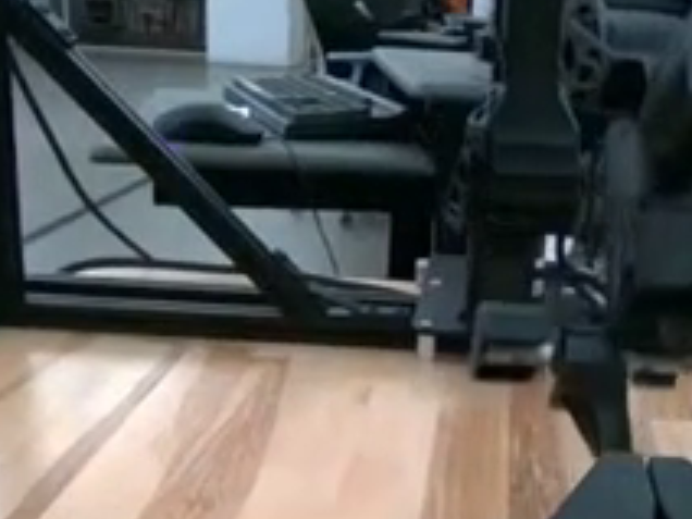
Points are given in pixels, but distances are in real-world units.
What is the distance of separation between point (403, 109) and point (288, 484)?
810 millimetres

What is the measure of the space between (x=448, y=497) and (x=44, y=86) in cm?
45.7

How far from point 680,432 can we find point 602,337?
196mm

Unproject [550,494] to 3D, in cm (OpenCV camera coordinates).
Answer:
(10.7, 12.4, 54.4)

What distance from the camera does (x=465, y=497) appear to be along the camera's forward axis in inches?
21.33

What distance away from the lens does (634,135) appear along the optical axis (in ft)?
1.579

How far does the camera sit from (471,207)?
0.749 metres

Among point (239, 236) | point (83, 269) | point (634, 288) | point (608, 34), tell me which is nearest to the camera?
point (634, 288)

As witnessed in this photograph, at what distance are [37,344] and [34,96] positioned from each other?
18.4cm

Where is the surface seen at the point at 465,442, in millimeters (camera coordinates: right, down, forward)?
(70, 107, 612)

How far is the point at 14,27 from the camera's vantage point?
75.5 cm

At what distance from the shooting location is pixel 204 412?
651mm

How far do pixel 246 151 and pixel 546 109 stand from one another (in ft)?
1.780

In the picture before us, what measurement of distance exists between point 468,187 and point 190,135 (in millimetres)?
532

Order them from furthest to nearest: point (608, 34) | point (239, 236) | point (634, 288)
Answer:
point (239, 236) > point (608, 34) > point (634, 288)

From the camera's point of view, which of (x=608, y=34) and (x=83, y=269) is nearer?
(x=608, y=34)

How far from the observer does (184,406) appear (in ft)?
2.172

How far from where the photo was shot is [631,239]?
17.92 inches

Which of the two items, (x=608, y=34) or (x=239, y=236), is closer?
(x=608, y=34)

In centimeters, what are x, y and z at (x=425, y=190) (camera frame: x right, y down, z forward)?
(9.2, -7.5, 118.8)

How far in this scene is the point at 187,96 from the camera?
160.6 centimetres

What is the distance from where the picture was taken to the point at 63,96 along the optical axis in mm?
804
